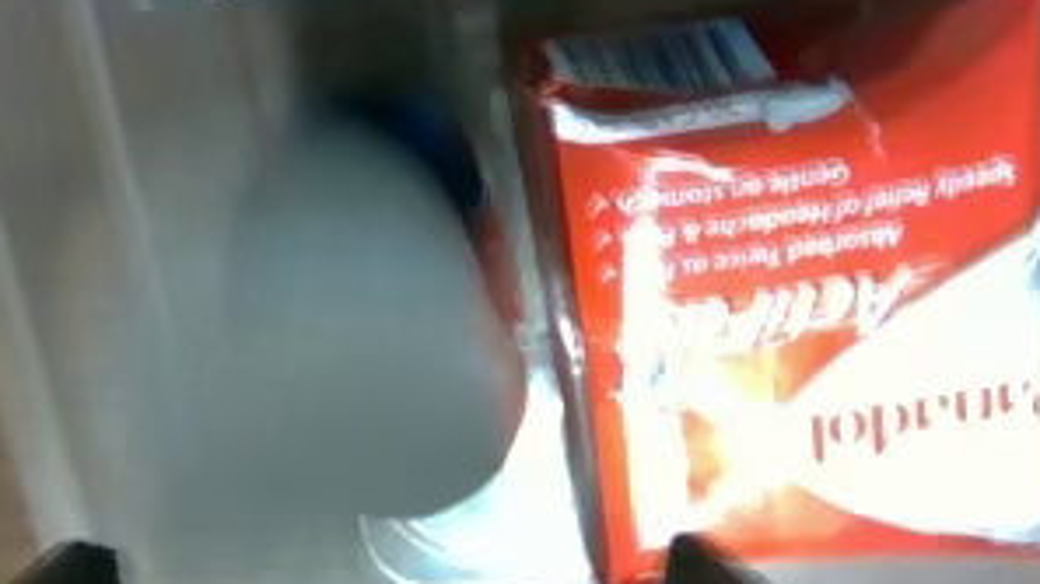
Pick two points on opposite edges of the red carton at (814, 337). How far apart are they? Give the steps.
Real size ≈ 8.2 cm
Endpoints: (781, 4), (836, 553)
Size in the image = sqrt((836 - 781)^2 + (553 - 4)^2) = 552 px
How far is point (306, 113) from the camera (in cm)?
19.2
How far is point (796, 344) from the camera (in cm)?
15.5
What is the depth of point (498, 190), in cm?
18.9
